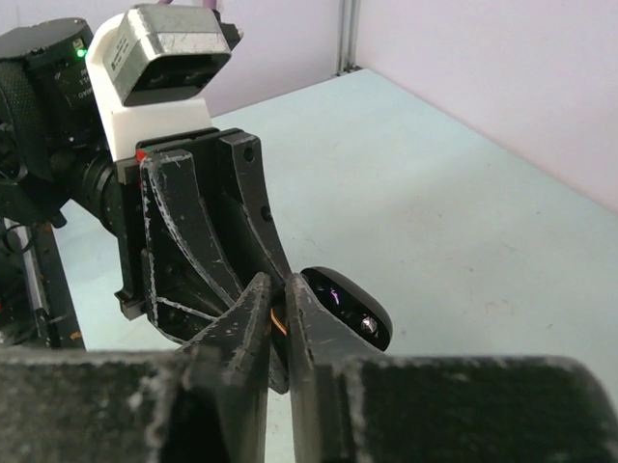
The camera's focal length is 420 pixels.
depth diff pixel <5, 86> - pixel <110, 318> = -28.0 centimeters
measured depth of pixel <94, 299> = 50.1 centimeters
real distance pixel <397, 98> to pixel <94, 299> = 65.6 centimeters
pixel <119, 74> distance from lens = 17.0 centimeters
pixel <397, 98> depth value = 83.7 centimeters
